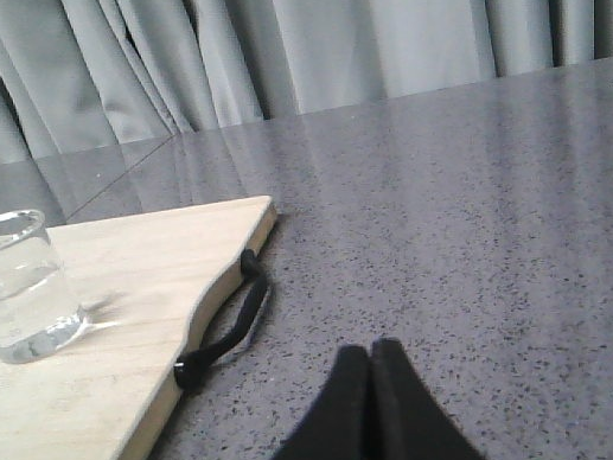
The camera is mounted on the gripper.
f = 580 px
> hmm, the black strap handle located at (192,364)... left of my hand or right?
The answer is left.
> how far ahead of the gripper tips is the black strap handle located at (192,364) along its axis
It's 12.6 cm.
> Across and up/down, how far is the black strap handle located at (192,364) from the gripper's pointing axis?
The gripper should go 8.0 cm to the left and 7.9 cm down.
